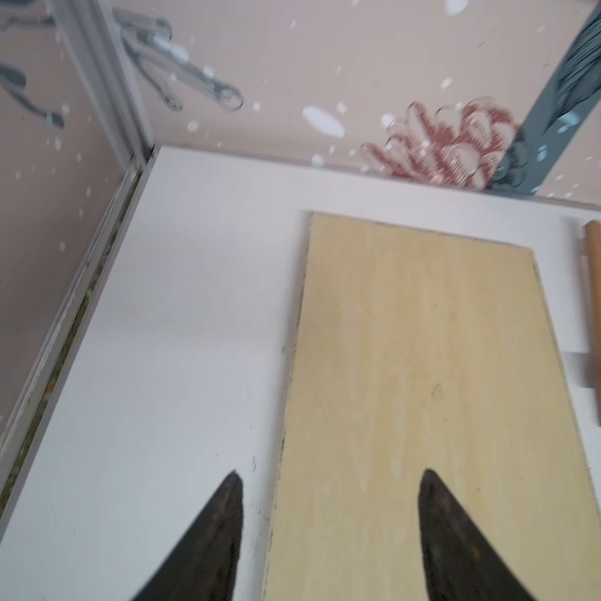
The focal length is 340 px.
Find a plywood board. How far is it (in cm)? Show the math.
Pixel: (427, 382)
Endpoints: (286, 408), (571, 408)
Span in the image = 571 − 286 = 285 px
Real span ≈ 29.6 cm
Depth = focal length × real span ÷ span in the image = 340 × 29.6 ÷ 285 = 35.3 cm
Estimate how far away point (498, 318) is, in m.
0.39
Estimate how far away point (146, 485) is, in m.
0.29
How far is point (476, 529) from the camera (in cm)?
7.5
